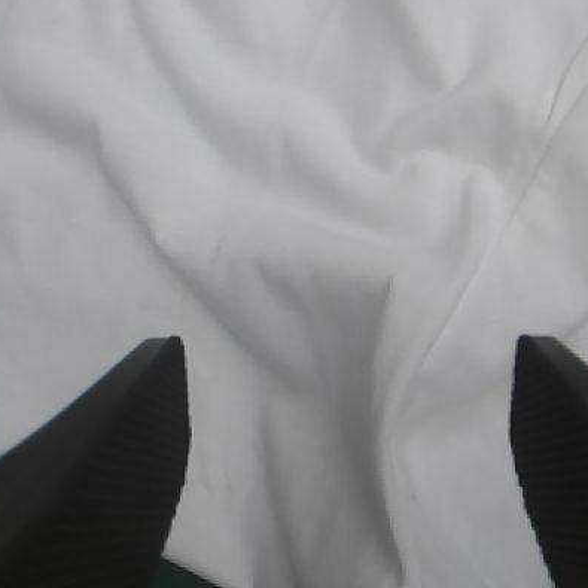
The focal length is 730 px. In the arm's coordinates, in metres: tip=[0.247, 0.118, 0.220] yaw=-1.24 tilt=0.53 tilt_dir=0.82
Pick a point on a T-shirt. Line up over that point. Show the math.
T-shirt: pixel (353, 130)
Spot straight below the gripper: (442, 331)
Gap right in the image ≈ -0.033 m
Gap up in the image ≈ 0.071 m
Image right, in the arm's axes = (cos(yaw), sin(yaw)) = (cos(-1.24), sin(-1.24)) = (0.325, -0.946)
Image up, in the arm's axes = (-sin(yaw), cos(yaw)) = (0.946, 0.325)
Move = gap right × image right + gap up × image up = -0.033 × (0.325, -0.946) + 0.071 × (0.946, 0.325) = (0.056, 0.054) m
New position = tip + move = (0.247, 0.118) + (0.056, 0.054) = (0.303, 0.172) m
Distance to move = √(0.056² + 0.054²) = 0.078 m
Lined up before moving (within 0.02 m)? 0.078 ≥ 0.02, so no
